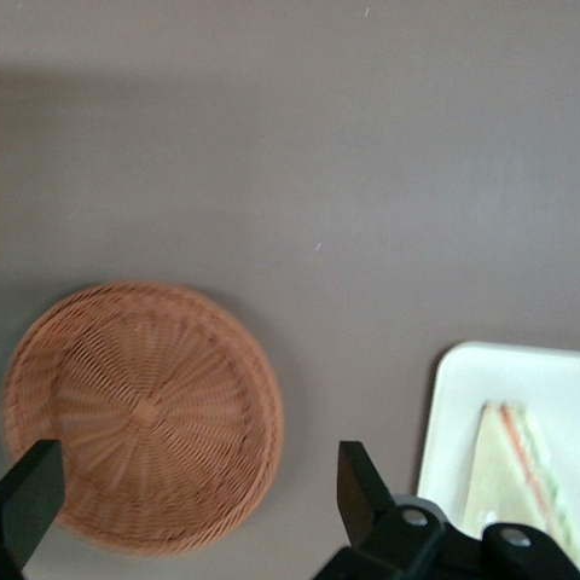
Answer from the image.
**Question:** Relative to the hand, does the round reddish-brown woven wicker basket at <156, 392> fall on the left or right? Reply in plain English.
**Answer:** In the photo, the round reddish-brown woven wicker basket at <156, 392> is found to the left of the gripper.

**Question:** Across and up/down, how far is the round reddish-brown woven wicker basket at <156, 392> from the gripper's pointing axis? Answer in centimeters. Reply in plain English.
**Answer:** Aligning the claw with the round reddish-brown woven wicker basket at <156, 392> in the gripper's frame takes 7.6 cm left and 10.9 cm down.

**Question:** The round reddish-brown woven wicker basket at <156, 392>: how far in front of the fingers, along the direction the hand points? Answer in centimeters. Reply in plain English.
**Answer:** The approach-axis offset between the TCP and the round reddish-brown woven wicker basket at <156, 392> is 33.5 cm.

